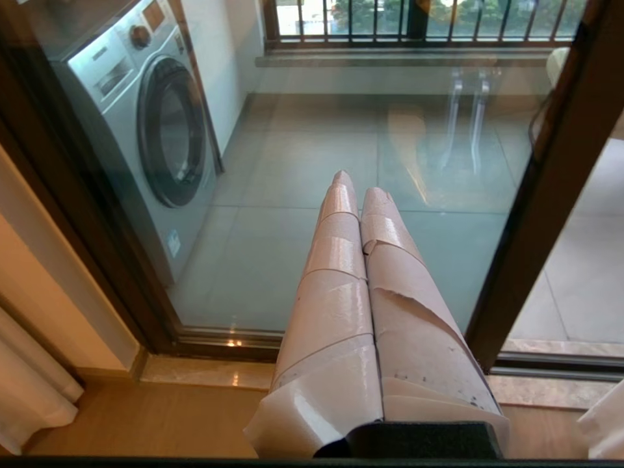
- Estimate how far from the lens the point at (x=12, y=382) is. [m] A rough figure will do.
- About 1.06 metres.
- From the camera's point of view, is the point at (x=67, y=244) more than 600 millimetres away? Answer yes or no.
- Yes.
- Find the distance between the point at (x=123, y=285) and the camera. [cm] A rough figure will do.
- About 110 centimetres.
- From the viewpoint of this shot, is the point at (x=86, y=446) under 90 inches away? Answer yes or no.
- Yes.
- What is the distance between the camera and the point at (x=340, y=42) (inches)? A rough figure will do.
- About 25 inches.
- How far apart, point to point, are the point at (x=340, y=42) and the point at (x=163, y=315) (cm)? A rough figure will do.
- About 94 centimetres.
